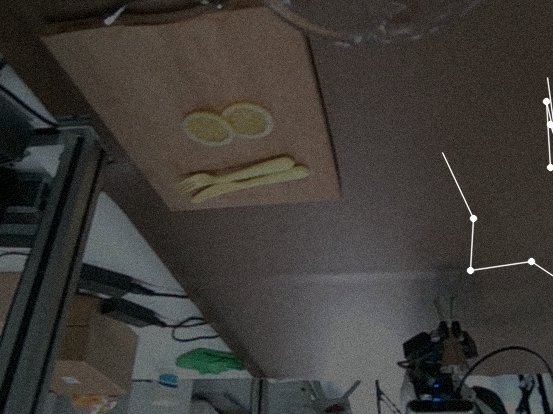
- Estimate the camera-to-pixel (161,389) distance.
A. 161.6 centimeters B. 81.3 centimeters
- A.
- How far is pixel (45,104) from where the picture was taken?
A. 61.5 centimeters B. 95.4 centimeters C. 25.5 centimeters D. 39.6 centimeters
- A.
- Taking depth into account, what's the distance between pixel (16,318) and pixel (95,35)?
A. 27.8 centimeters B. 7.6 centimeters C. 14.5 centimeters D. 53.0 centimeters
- A.
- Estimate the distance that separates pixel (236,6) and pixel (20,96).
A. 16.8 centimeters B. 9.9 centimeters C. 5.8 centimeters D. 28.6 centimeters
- D.
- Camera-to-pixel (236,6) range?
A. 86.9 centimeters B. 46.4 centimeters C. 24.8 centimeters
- B.
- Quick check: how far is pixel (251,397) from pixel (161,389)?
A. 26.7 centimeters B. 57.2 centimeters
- A.
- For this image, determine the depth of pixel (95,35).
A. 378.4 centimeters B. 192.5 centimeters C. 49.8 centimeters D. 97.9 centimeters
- C.
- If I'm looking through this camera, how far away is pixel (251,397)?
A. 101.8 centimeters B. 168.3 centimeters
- B.
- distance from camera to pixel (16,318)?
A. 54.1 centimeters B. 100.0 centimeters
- A.
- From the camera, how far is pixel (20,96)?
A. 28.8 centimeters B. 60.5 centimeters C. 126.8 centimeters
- B.
